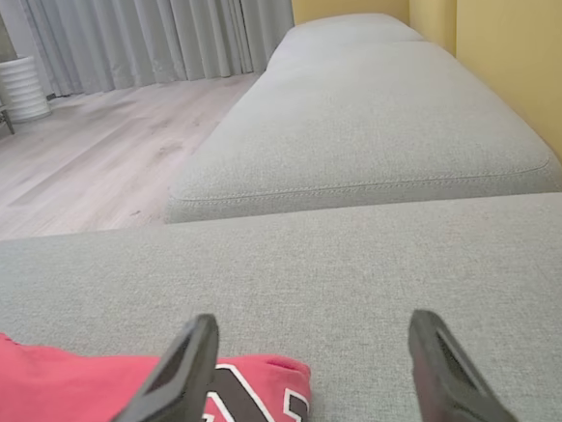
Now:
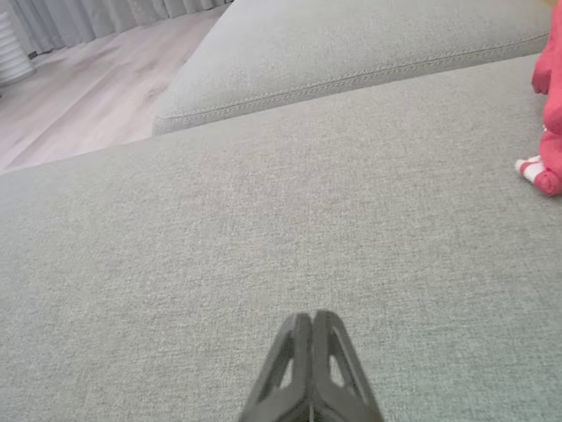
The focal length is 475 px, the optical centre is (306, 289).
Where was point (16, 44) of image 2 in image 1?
[37, 86]
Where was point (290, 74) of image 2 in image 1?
[300, 175]
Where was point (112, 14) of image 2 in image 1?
[133, 69]
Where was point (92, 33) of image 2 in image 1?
[111, 84]
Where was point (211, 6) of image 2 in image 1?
[229, 74]
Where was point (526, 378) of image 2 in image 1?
out of view
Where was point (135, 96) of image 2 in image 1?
[146, 151]
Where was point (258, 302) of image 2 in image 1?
out of view
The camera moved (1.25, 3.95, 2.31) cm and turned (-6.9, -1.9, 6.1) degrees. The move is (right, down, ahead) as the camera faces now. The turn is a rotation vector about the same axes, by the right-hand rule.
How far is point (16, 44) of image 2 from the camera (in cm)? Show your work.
Same point in image 1: (37, 86)
Lens distortion: small
Without the rotation = (37, 86) rotated by (6.9, 1.9, -6.1) degrees = (19, 50)
Parallax in y = 50 - 44 = 6 px, too small to triangulate
Depth by eye ≈ 293.8 cm
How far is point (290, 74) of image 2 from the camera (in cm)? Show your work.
Same point in image 1: (300, 175)
Lens distortion: small
Without the rotation = (300, 175) rotated by (6.9, 1.9, -6.1) degrees = (300, 113)
Parallax in y = 113 - 74 = 39 px
Pixels from centre = 113 - 289 = -176 px
Depth = (focal length * move down - pixels from centre * move ahead) / parallax = (475 * 3.95 - (-176) * 2.31) / 39 = (1876.25 - (-406.56)) / 39 = 2282.81 / 39 = 58.5 cm
